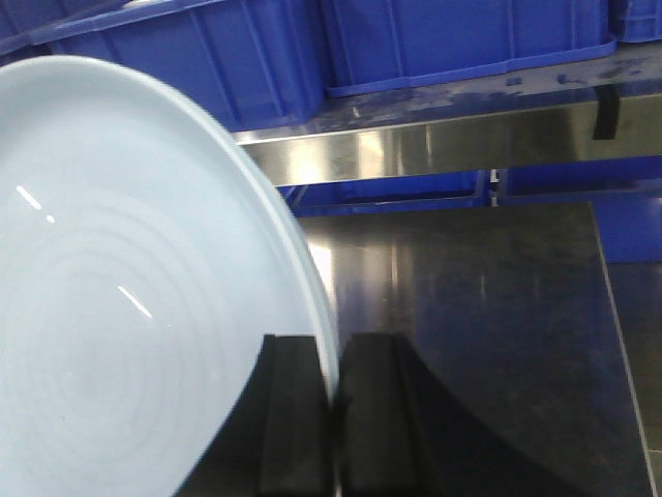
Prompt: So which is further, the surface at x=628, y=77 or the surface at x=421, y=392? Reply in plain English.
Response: I'd go with the surface at x=628, y=77.

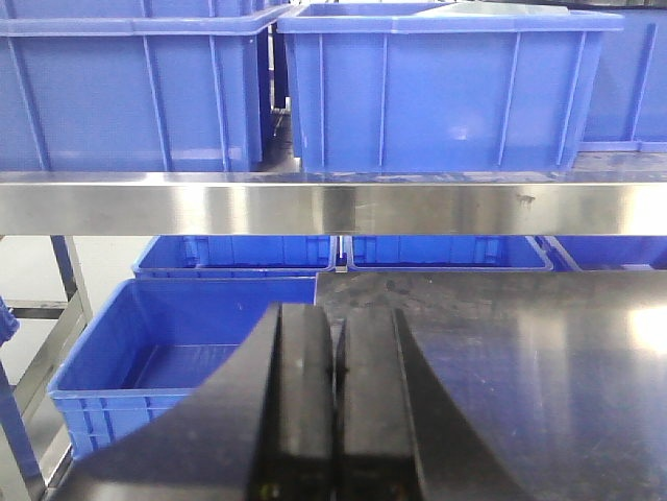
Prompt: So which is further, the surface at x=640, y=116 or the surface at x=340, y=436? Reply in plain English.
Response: I'd go with the surface at x=640, y=116.

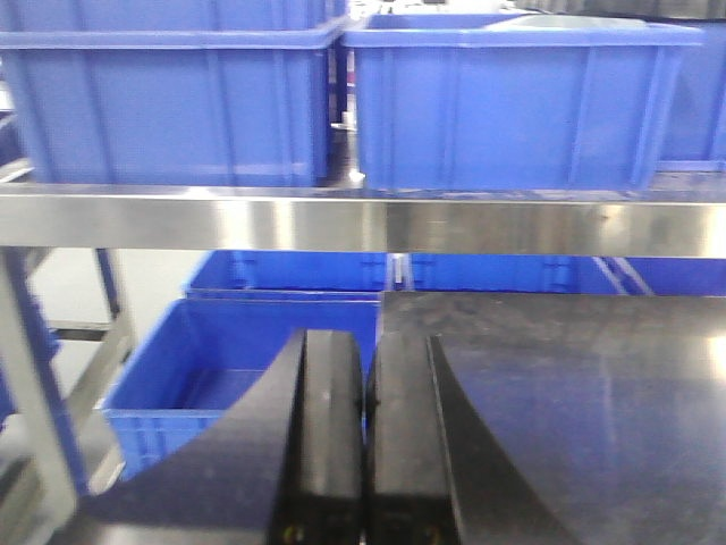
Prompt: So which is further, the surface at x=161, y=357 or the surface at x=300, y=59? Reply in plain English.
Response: I'd go with the surface at x=161, y=357.

